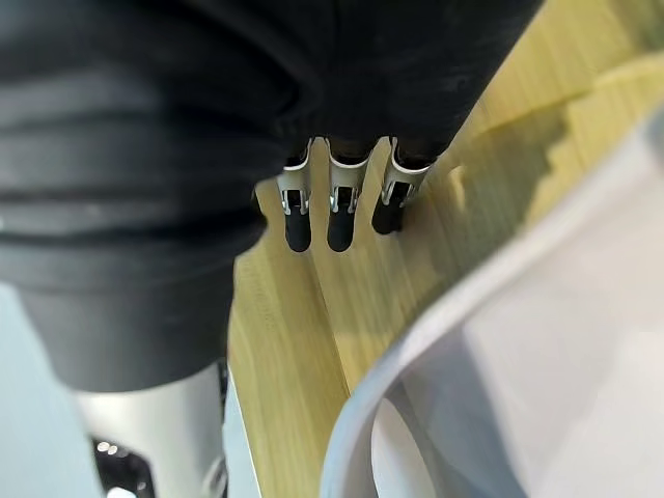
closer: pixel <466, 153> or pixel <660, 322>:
pixel <660, 322>
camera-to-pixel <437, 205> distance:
13.0 centimetres
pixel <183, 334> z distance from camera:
5.1 centimetres
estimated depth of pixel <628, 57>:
7.8 centimetres
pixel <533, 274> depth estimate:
9.4 centimetres
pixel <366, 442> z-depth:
10.6 centimetres
